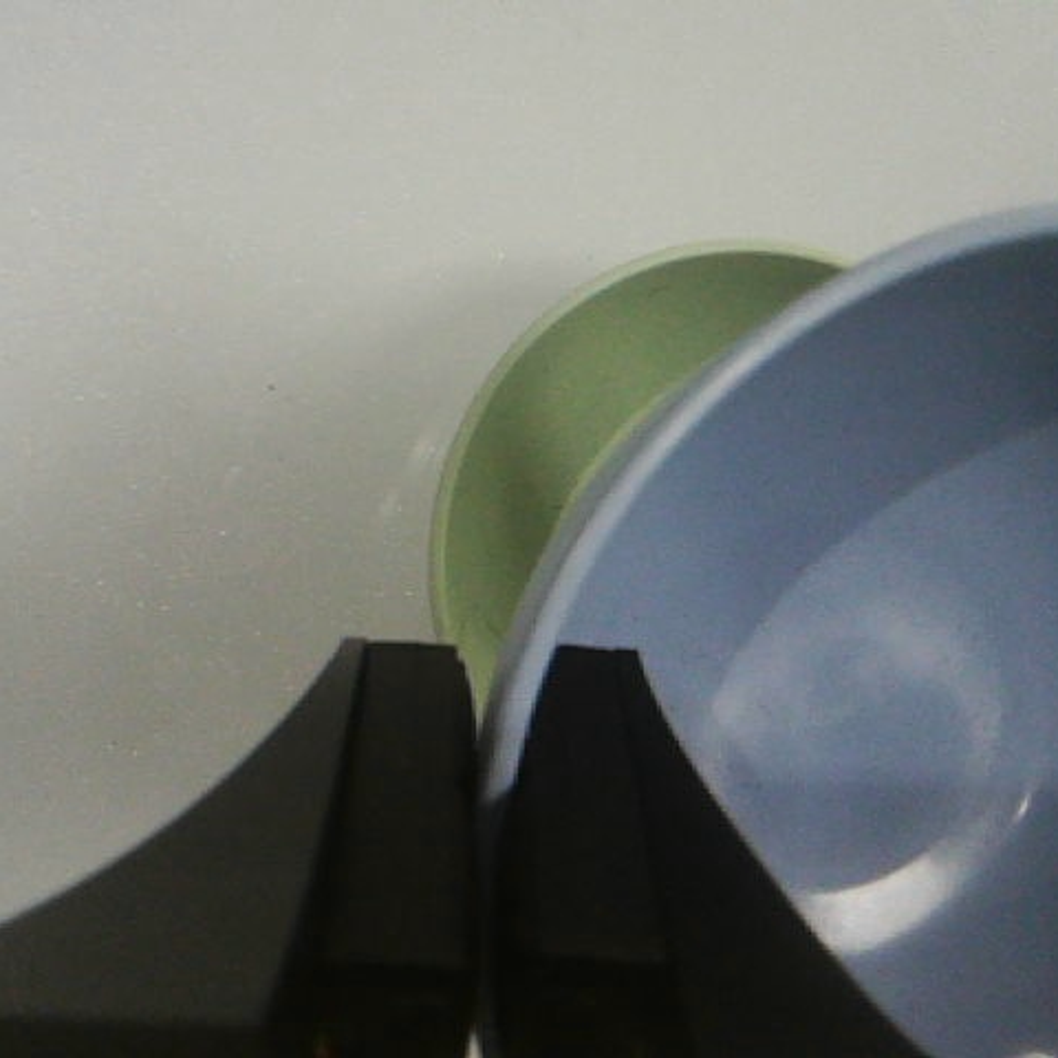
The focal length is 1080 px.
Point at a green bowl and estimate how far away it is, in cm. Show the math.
Location: (633, 336)
Endpoints: (432, 602), (727, 245)
Span in pixels = sqrt((727 - 432)^2 + (602 - 245)^2) = 463 px
Physical span ≈ 9.2 cm
Depth = focal length * physical span / span in pixels = 1080 * 9.2 / 463 = 21.5 cm
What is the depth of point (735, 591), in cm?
15.7
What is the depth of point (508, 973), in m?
0.080
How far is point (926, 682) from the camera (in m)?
0.163
